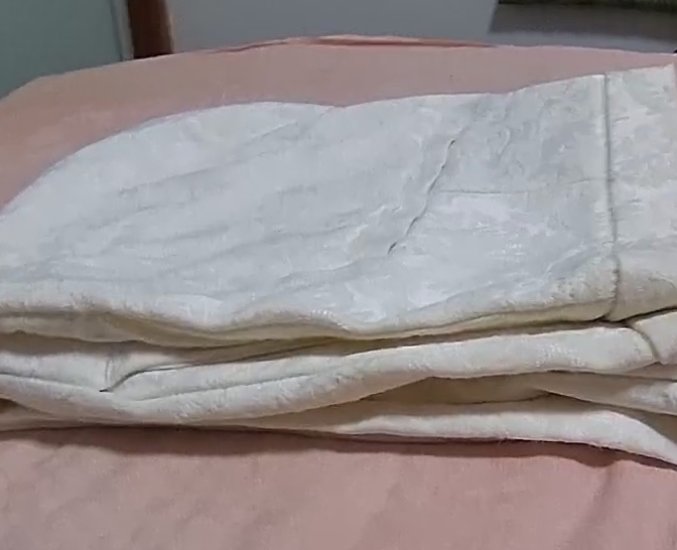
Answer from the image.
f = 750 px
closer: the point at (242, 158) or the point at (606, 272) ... the point at (606, 272)
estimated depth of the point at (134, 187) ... 30.2 cm
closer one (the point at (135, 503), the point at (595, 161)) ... the point at (135, 503)
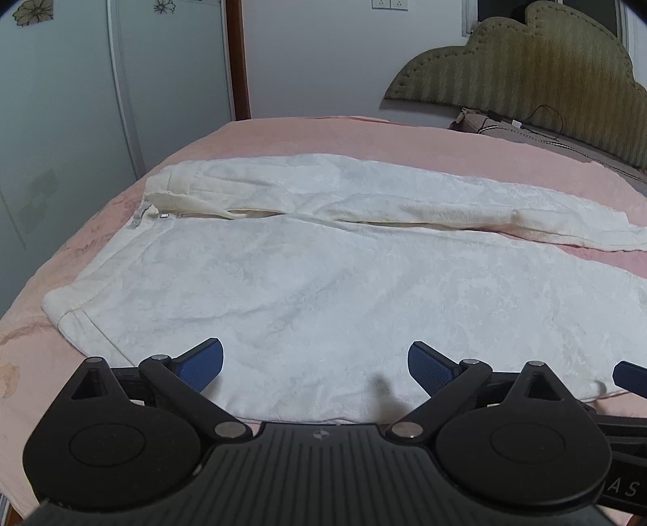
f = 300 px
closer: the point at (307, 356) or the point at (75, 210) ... the point at (307, 356)
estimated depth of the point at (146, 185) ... 37.1 cm
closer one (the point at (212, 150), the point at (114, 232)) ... the point at (114, 232)
